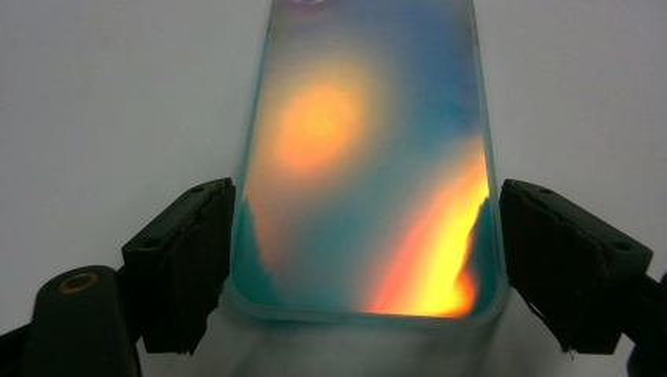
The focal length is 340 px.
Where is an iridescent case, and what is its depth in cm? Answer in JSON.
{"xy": [367, 237], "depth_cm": 9.3}
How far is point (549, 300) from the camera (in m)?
0.071
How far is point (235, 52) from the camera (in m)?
0.133
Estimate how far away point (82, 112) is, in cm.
12.6
